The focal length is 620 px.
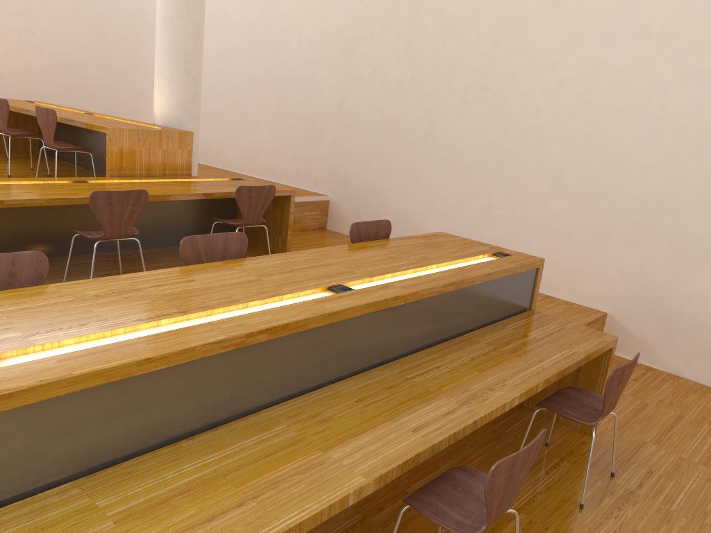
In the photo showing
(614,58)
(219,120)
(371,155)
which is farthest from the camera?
(219,120)

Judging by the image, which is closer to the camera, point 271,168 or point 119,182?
point 119,182

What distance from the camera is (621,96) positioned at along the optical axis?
4644 millimetres

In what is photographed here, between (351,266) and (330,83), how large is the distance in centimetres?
407

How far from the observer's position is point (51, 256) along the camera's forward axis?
15.2 feet

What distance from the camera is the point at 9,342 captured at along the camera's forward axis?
5.76ft

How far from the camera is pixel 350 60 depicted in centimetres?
636

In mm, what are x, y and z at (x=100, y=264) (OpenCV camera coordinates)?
(-1919, -18, 4630)

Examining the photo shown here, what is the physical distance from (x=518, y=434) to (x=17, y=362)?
2.65m

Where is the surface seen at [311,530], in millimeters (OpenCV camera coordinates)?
(-179, 1071, 2495)

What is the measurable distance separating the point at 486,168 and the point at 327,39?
2378 mm

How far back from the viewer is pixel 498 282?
3.35m

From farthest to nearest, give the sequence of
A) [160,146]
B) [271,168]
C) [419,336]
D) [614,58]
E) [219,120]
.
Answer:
[219,120], [271,168], [160,146], [614,58], [419,336]

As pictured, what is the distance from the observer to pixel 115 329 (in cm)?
194

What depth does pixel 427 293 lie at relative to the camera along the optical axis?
281 cm

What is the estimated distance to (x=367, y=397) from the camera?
237cm

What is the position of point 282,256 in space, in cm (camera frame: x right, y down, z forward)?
(-36, -5, 305)

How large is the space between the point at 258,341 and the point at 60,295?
2.39 ft

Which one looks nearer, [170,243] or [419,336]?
[419,336]

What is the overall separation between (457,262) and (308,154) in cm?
387

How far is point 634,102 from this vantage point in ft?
15.0

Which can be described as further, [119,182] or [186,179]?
[186,179]

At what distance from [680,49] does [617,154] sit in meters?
0.82
